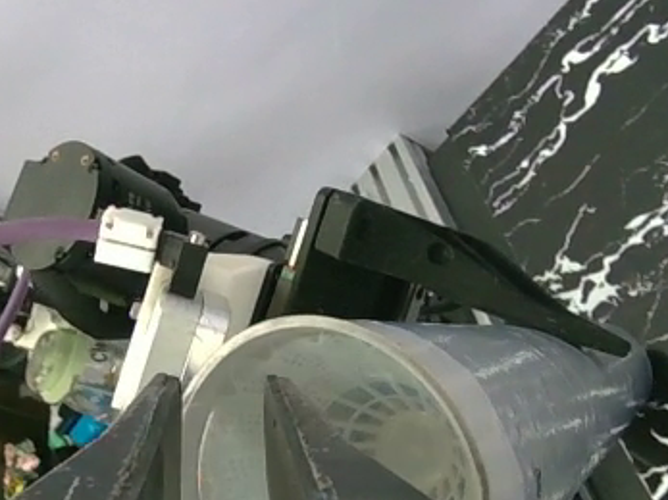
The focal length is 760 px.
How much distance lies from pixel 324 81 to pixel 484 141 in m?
0.161

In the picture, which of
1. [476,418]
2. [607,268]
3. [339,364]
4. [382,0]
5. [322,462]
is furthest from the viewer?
[382,0]

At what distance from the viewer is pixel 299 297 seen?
10.56 inches

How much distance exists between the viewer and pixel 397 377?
171 millimetres

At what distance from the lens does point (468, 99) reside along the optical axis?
74.7 cm

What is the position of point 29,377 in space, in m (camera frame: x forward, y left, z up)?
(0.966, 0.409, -0.172)

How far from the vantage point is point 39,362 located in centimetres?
95.8

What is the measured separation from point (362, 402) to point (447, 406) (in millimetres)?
37

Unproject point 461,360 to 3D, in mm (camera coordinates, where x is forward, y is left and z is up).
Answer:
(166, -27, -24)

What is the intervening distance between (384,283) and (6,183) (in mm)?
575

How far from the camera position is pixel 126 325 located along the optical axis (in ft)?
1.081

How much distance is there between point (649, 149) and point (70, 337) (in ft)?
2.251

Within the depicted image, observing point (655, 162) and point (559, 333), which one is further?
point (655, 162)

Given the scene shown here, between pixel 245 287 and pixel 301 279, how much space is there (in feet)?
0.067

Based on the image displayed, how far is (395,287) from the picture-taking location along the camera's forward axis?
0.975 ft

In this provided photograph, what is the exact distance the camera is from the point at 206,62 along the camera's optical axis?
2.281ft

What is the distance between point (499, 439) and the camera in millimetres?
151

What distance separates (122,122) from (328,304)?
0.506m

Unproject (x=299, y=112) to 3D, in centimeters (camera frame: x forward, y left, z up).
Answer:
(75.2, 3.6, 13.4)

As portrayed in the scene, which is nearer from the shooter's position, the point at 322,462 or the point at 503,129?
the point at 322,462

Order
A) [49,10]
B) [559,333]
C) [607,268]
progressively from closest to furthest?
[559,333] < [607,268] < [49,10]

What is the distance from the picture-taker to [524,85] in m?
0.674

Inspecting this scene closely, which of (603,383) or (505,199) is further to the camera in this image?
(505,199)
